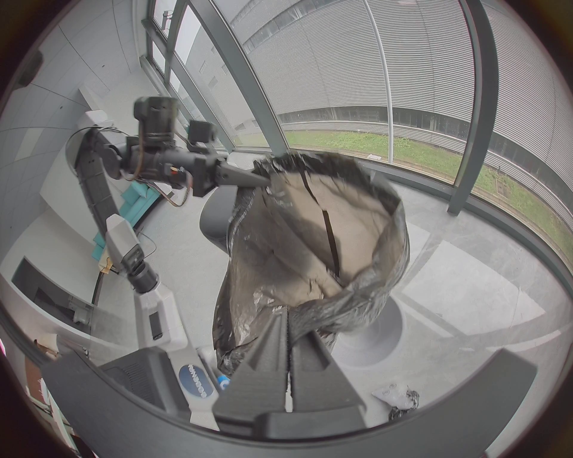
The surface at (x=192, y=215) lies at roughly 1.65 m from the camera.
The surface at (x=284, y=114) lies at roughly 1.15 m from the camera.
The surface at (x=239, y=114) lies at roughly 1.61 m from the camera.
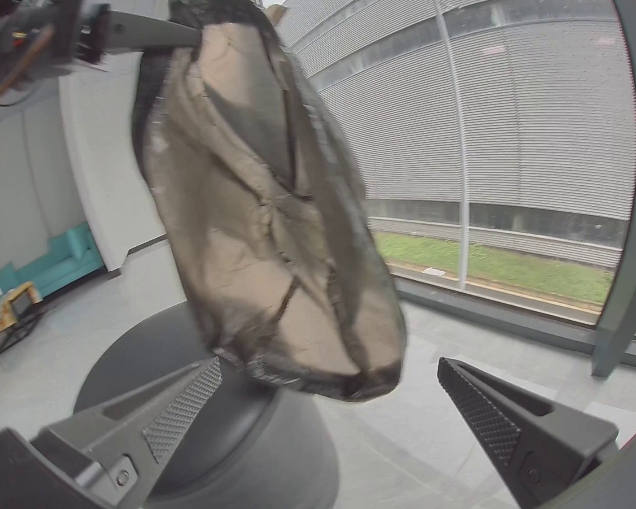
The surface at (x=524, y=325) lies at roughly 0.59 m from the camera.
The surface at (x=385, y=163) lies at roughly 0.84 m from the camera.
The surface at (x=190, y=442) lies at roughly 0.15 m from the camera.
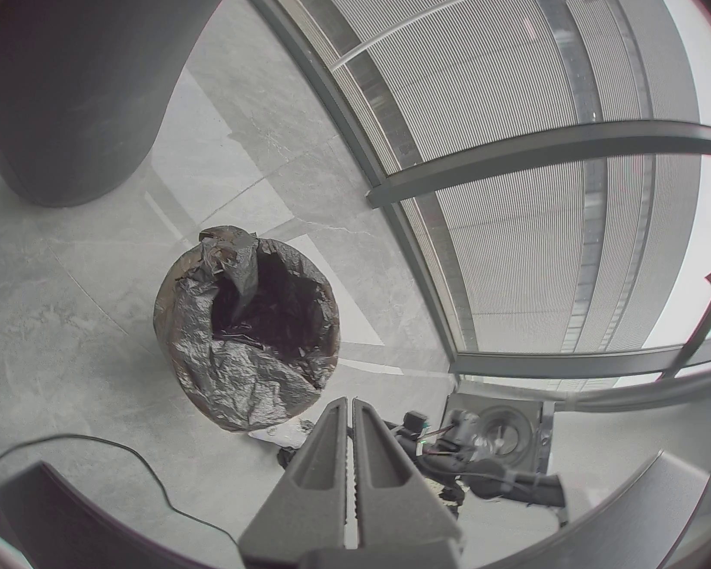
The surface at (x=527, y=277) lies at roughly 0.97 m from the camera.
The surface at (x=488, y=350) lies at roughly 1.54 m from the camera.
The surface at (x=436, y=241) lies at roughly 1.09 m from the camera.
